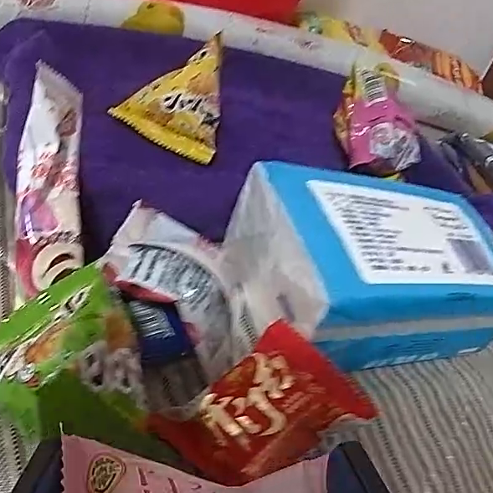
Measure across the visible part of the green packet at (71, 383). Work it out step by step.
Real size ≈ 5.0 cm
Edge pixels: (13, 425), (137, 337)
Size in the image = sqrt((137 - 13)^2 + (425 - 337)^2) = 152 px
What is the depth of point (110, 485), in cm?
10.4
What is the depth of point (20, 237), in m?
0.19
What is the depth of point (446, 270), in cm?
22.8
